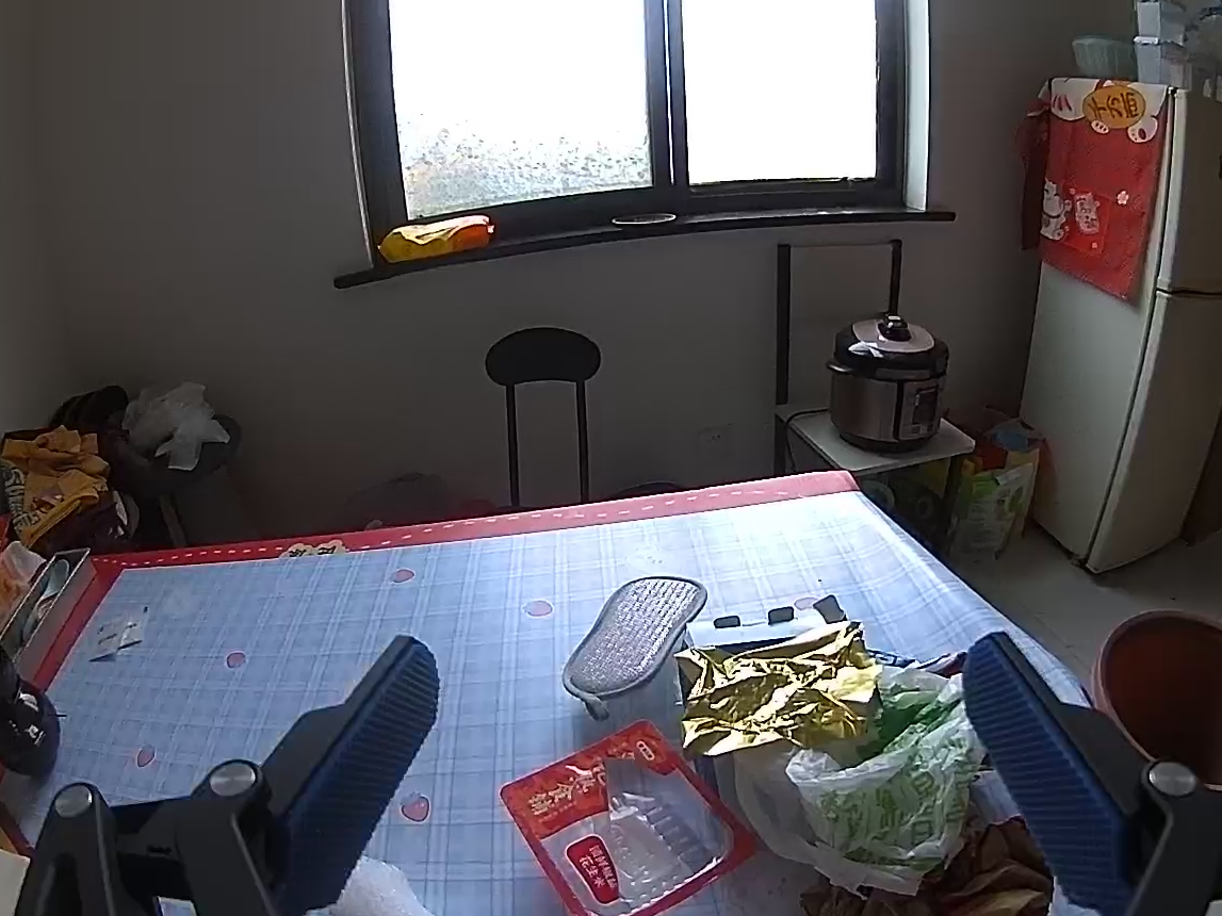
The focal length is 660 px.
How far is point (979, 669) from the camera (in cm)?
10.7
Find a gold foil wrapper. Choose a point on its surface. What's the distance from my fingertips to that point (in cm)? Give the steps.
Where the fingertips would meet: pixel (701, 632), depth ≈ 13.1 cm
Gold foil wrapper: pixel (805, 688), depth ≈ 40.5 cm
Ahead = object depth − fingertip depth = 40.5 − 13.1 = 27.4 cm
Right of the fingertips ≈ 6.7 cm
Down from the fingertips ≈ 11.2 cm
Distance = √(ahead² + right² + down²) = √(27.4² + 6.7² + 11.2²) = 30.3 cm
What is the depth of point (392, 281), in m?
1.301
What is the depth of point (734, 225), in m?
1.494
